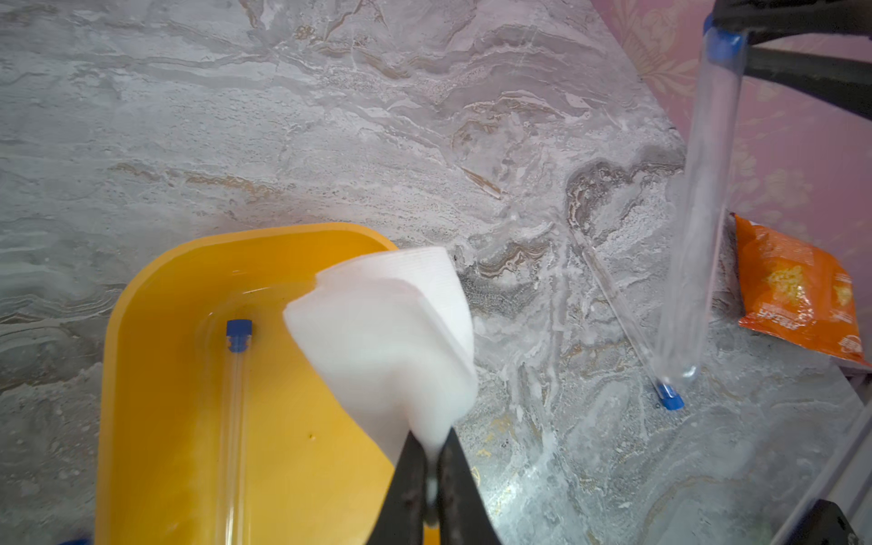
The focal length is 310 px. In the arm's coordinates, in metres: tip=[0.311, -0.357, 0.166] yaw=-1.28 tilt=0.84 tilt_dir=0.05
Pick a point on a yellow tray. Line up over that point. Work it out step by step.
Yellow tray: pixel (141, 377)
Going straight down, the gripper lands at: (381, 407)
Offset right in the picture ≈ -0.134 m
Offset up in the picture ≈ 0.018 m
Picture right, in the arm's axes = (cos(yaw), sin(yaw)) = (cos(-1.28), sin(-1.28)) = (0.287, -0.958)
Picture up, in the arm's axes = (-sin(yaw), cos(yaw)) = (0.958, 0.287)
Move = offset right × picture right + offset up × picture up = -0.134 × (0.287, -0.958) + 0.018 × (0.958, 0.287) = (-0.021, 0.134) m
Target = tip + move = (0.311, -0.357) + (-0.021, 0.134) = (0.290, -0.223) m
Length of the move = √((-0.021)² + 0.134²) = 0.136 m
Lined up to begin with (within 0.02 m)? 0.136 ≥ 0.02, so no
